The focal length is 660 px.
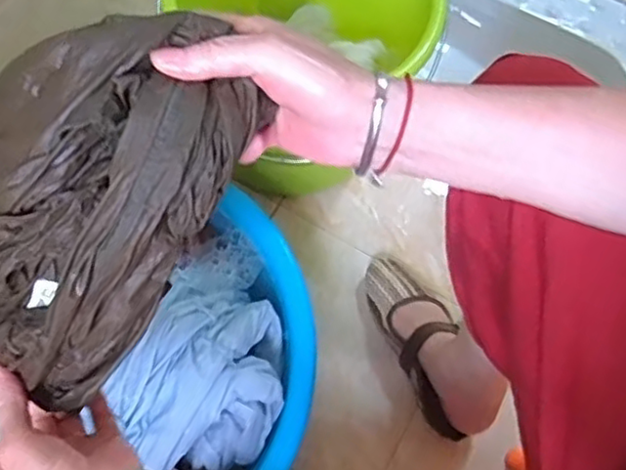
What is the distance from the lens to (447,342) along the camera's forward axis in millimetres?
791

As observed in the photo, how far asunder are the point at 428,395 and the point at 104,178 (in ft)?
1.953

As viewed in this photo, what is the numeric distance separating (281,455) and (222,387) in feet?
0.347

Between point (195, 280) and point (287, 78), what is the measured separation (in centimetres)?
45.0

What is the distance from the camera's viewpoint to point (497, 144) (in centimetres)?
35.7

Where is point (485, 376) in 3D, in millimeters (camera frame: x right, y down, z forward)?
(194, 159, 760)

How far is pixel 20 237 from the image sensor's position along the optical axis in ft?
1.107

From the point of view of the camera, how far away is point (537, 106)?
35.5 centimetres

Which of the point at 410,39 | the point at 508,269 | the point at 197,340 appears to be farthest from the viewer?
the point at 410,39

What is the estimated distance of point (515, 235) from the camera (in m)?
0.521

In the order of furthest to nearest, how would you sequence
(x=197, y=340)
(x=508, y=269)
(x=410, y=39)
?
(x=410, y=39), (x=197, y=340), (x=508, y=269)

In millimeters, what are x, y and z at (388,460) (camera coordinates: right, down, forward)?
(94, 283, 848)

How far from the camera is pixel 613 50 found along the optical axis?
1139 mm

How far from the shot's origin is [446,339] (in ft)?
2.698

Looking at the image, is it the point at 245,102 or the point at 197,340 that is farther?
the point at 197,340

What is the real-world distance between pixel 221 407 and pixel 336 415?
241 mm

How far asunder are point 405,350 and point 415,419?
9.7 cm

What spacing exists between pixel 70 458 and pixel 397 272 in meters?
0.582

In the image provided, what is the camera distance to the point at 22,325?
389mm

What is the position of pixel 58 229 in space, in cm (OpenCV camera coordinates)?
(-13.1, -0.3, 33.6)

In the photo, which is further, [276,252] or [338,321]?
[338,321]

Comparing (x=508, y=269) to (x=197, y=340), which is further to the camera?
(x=197, y=340)

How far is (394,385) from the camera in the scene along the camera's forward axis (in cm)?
88.2
